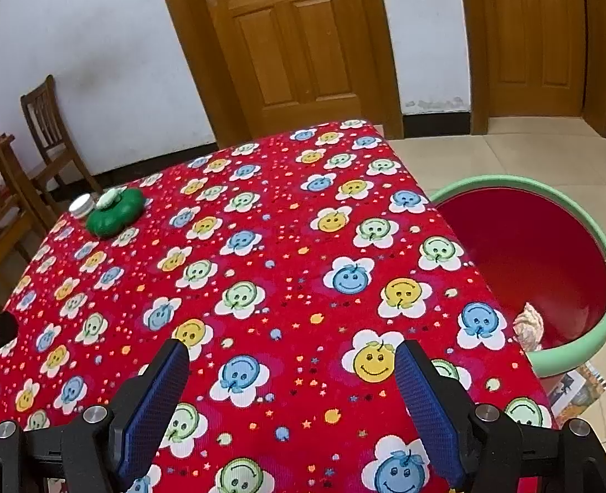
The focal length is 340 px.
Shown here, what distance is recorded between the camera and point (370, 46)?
1476 mm

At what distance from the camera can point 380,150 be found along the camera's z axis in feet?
1.30

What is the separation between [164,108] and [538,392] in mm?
1953

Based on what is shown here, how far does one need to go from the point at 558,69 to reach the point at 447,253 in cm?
199.4

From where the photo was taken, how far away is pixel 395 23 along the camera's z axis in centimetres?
122.2

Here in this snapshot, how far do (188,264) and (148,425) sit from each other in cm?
25.4

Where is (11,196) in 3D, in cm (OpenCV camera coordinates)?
(-128.3, -23.2, 109.3)

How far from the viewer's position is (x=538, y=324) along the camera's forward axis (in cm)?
39.0

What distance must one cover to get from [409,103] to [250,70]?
85.9 cm

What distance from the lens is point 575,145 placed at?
1.28 m

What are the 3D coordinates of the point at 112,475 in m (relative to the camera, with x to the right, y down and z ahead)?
(-0.040, 0.048, 0.052)

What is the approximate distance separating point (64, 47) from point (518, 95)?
103.02 inches

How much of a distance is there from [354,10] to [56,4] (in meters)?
1.67

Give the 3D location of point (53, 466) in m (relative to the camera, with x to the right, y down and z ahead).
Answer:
(-0.058, 0.051, 0.052)

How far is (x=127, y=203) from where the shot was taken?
0.41 metres

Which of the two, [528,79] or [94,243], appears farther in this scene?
[528,79]

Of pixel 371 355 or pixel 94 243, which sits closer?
pixel 371 355

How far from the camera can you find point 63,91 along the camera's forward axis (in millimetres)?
1584

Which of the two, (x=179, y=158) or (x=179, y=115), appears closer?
(x=179, y=115)

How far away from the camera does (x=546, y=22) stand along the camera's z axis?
1.18 m

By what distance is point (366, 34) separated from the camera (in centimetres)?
143.2

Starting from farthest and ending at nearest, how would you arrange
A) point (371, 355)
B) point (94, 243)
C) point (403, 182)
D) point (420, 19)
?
point (420, 19) > point (94, 243) > point (403, 182) > point (371, 355)

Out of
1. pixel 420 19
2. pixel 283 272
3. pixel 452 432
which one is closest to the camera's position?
pixel 452 432
